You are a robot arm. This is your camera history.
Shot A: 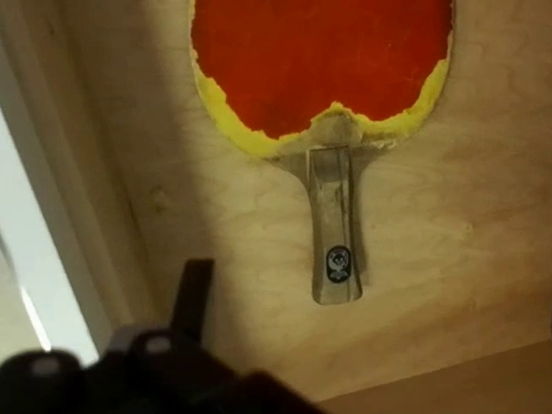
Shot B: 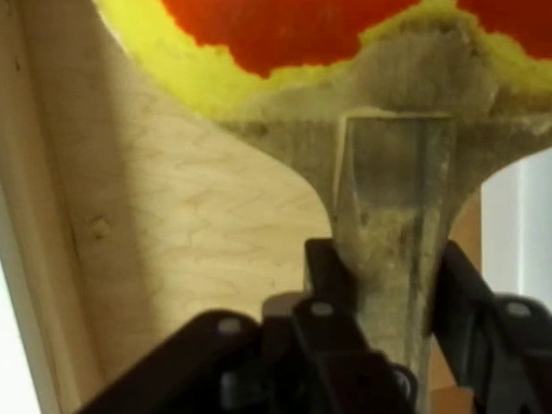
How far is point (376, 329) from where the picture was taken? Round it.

In this image, the depth of point (376, 329) is roughly 15 centimetres.

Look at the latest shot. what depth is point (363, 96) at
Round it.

The camera is separated from point (363, 96) by 13 centimetres.

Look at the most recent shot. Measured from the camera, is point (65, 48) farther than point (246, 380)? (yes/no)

yes

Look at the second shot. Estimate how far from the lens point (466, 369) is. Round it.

The camera is separated from point (466, 369) by 14 centimetres.

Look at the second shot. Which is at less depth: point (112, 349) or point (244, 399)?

Of the two, point (112, 349) and point (244, 399), the one nearest the camera is point (244, 399).

